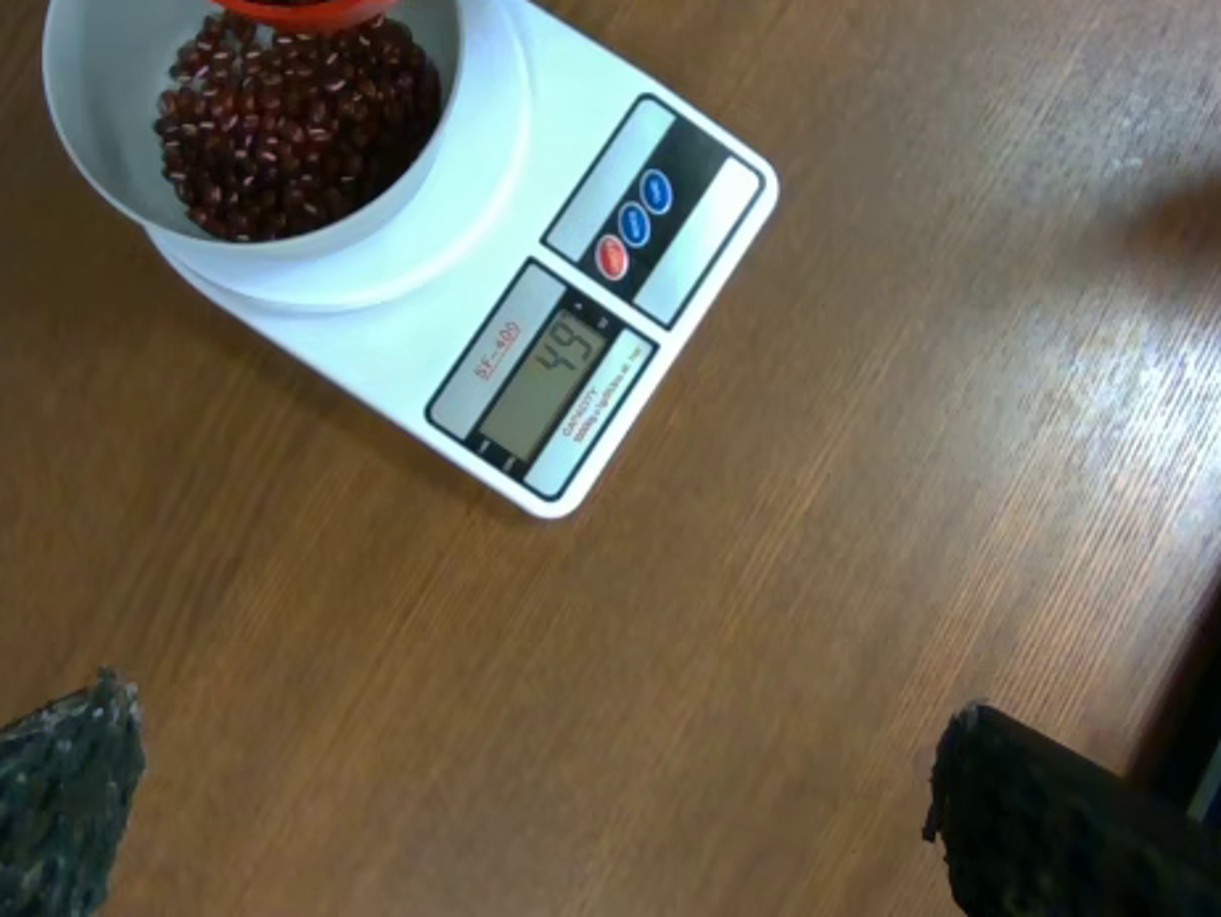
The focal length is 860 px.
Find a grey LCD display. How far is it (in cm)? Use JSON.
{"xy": [564, 352], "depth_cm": 30.1}
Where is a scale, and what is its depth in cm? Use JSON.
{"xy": [545, 268], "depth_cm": 30.1}
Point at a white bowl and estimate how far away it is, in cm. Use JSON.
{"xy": [122, 17], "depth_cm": 26.3}
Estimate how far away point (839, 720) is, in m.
0.30
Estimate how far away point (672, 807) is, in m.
0.30
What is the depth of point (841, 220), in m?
0.33
